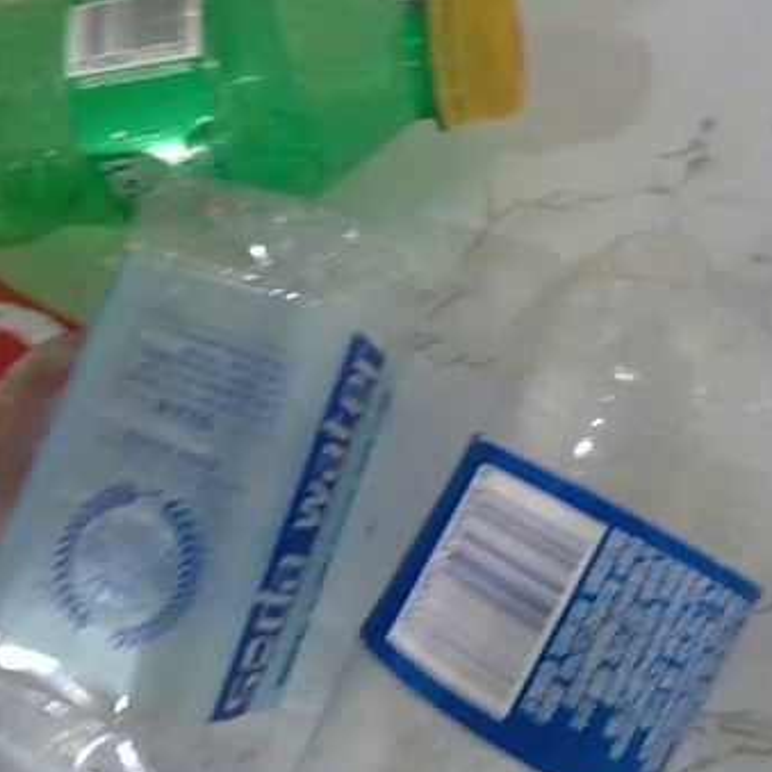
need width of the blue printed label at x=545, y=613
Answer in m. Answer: ~0.051 metres
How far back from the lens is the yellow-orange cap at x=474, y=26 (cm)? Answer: ~18.5 centimetres
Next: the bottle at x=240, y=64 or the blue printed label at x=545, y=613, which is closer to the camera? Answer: the blue printed label
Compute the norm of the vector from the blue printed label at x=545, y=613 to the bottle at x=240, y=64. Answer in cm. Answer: ~12.2 centimetres
